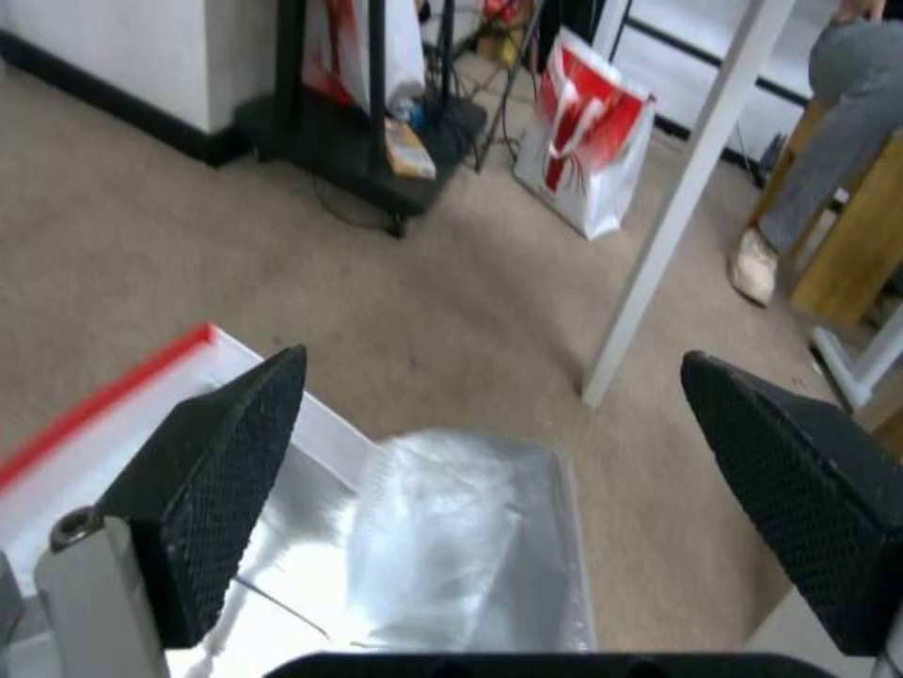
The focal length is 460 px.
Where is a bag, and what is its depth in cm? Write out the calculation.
Position in the image: (584, 142)
Edges: (531, 118), (644, 156)
Size in the image = sqrt((644 - 531)^2 + (156 - 118)^2) = 119 px
Real size: about 30.9 cm
Distance from the camera = focal length * real size / size in the image = 460 * 30.9 / 119 = 119.4 cm
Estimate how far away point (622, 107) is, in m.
1.08
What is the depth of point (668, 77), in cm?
235.4
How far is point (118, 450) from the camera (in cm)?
19.2
